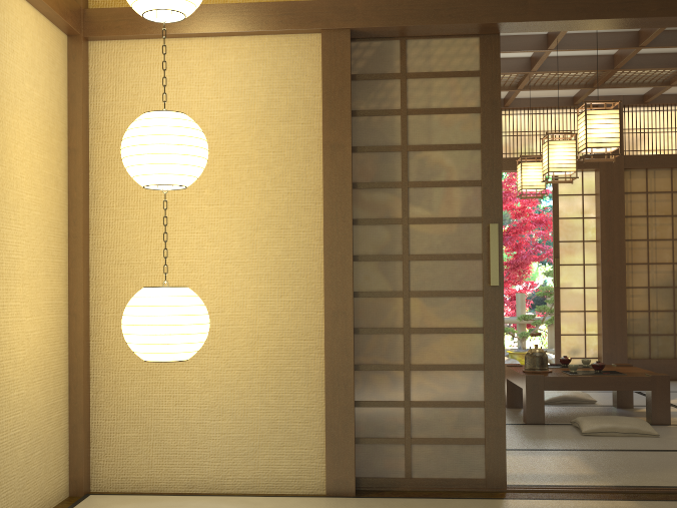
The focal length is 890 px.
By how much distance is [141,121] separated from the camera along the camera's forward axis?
11.6 ft

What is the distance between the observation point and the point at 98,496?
13.6 ft

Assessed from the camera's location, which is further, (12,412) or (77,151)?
(77,151)

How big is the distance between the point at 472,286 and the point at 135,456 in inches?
72.8

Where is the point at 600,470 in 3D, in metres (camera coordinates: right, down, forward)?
(1.39, 1.15, 4.79)

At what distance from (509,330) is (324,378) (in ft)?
25.5

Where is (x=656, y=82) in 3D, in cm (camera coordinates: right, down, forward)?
(304, -164, 874)

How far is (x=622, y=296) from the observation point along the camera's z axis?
9.46 m

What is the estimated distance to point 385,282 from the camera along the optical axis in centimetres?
441

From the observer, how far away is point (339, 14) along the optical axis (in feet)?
14.0

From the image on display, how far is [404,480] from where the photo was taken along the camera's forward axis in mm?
4361

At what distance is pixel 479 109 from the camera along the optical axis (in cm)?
443

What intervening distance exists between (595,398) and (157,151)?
18.4ft

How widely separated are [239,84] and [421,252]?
1.21m

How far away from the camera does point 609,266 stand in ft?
31.1

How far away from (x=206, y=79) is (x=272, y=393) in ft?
5.14

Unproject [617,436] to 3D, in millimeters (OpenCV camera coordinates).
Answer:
(1815, 1190, 5886)

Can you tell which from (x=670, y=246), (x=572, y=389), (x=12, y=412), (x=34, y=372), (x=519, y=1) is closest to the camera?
(x=12, y=412)

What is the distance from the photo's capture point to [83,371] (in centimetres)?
421

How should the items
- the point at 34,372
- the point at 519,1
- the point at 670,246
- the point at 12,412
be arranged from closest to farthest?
the point at 12,412 < the point at 34,372 < the point at 519,1 < the point at 670,246

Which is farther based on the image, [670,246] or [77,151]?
[670,246]

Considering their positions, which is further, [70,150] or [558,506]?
[70,150]

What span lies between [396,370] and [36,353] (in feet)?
5.61
